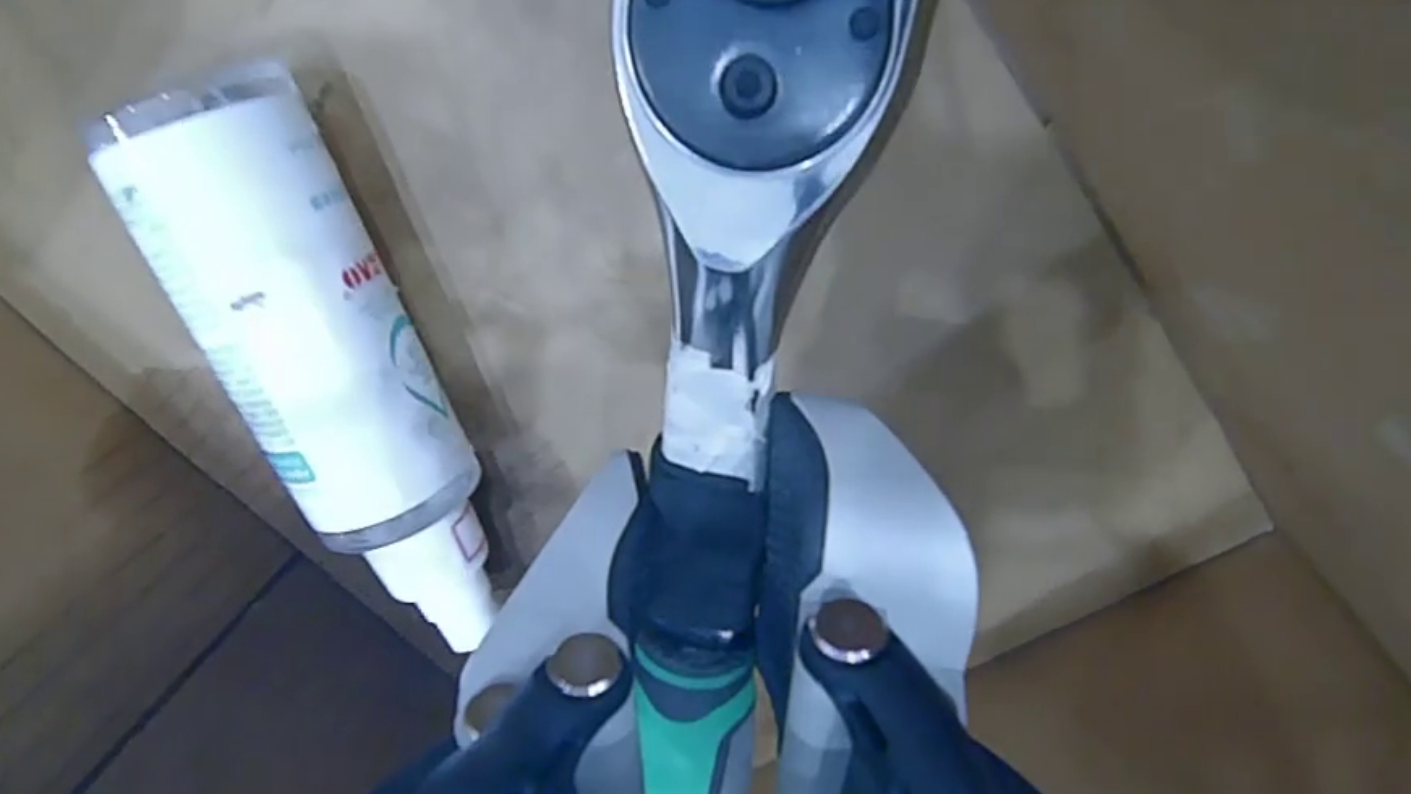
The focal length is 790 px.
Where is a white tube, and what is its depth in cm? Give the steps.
Location: (271, 311)
Opposite edges: (233, 407), (412, 320)
Apparent size = √((412 − 233)² + (407 − 320)²) = 199 px
Actual size ≈ 3.9 cm
Distance = focal length × actual size / apparent size = 790 × 3.9 / 199 = 15.5 cm
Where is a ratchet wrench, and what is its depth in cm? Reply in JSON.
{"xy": [770, 2], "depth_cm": 7.7}
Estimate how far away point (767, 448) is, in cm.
11.4
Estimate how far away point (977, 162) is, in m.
0.152
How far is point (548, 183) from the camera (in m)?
0.164
